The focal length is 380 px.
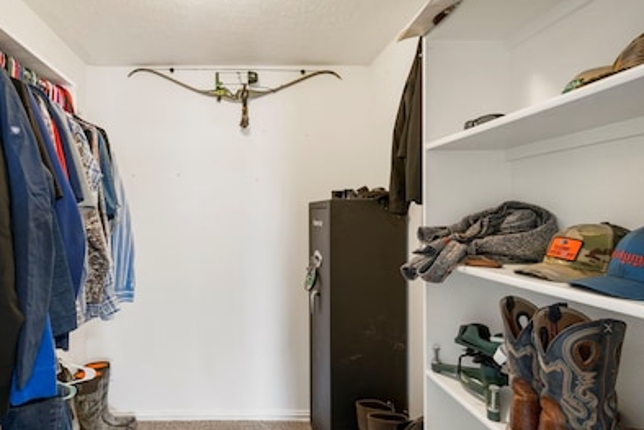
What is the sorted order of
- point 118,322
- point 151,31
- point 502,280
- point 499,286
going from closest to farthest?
point 502,280, point 499,286, point 151,31, point 118,322

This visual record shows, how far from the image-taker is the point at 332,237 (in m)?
1.93

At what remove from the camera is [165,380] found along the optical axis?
230 cm

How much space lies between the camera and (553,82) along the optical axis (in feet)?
4.08

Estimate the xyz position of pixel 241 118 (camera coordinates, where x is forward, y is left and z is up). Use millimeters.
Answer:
(2405, 542, 616)

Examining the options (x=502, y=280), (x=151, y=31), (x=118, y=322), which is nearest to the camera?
(x=502, y=280)

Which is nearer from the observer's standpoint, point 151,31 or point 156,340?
point 151,31

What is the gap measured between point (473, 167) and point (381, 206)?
2.28 ft

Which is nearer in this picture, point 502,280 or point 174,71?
point 502,280

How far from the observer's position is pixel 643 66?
2.32ft

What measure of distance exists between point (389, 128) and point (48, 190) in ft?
6.05

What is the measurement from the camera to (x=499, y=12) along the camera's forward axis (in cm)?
120

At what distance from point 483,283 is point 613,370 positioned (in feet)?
1.67

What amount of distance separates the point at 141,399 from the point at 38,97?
1984mm

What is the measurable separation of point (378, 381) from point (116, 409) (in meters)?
1.64

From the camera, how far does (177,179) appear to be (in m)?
2.34

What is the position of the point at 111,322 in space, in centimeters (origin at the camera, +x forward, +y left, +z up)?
(224, 137, -70)

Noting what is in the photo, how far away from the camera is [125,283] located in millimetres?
1720

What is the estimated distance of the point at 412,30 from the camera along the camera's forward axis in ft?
4.16

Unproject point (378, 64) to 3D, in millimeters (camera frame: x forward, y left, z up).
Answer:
(2475, -303, 916)

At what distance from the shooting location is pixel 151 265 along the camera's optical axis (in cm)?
231

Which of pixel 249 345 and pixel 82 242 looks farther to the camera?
pixel 249 345

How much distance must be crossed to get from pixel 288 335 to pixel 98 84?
203cm
